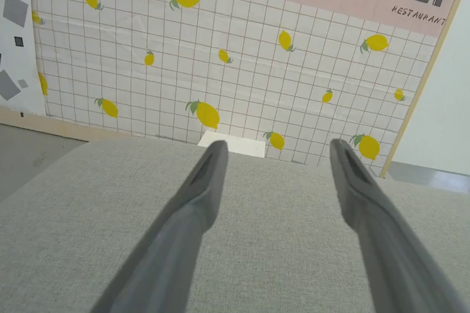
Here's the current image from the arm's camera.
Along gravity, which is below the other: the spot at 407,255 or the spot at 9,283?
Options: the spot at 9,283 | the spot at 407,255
the spot at 9,283
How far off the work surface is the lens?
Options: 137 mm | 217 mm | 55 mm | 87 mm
217 mm
